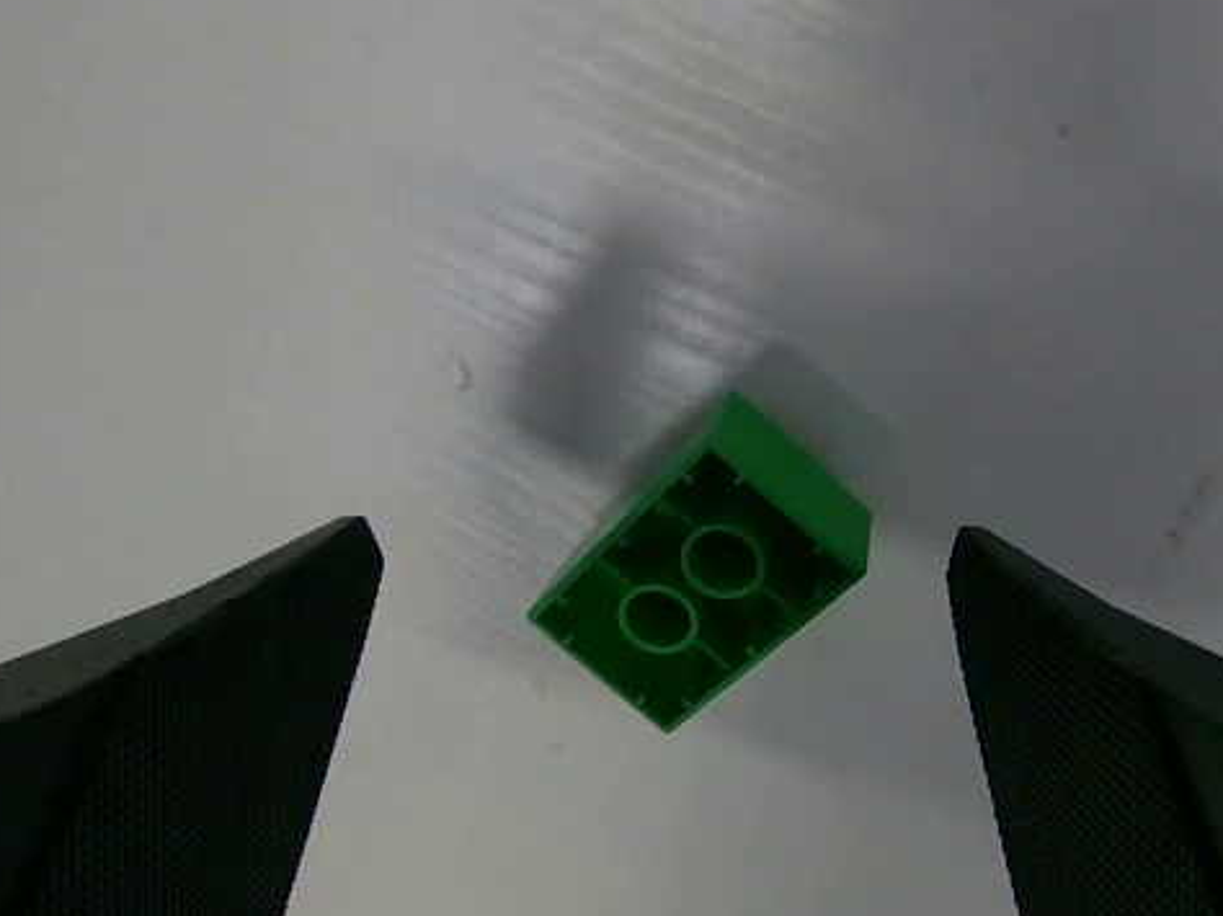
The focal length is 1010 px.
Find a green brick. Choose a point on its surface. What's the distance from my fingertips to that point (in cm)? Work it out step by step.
Where the fingertips would meet: pixel (658, 539), depth ≈ 14.9 cm
Green brick: pixel (744, 540), depth ≈ 16.3 cm
Ahead = object depth - fingertip depth = 16.3 - 14.9 = 1.4 cm
Right of the fingertips ≈ 1.3 cm
Down from the fingertips ≈ 0.2 cm
Straight-line distance = √(ahead² + right² + down²) = √(1.4² + 1.3² + 0.2²) = 1.9 cm
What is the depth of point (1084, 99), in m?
0.140
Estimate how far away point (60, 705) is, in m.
0.080
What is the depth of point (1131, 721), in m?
0.089
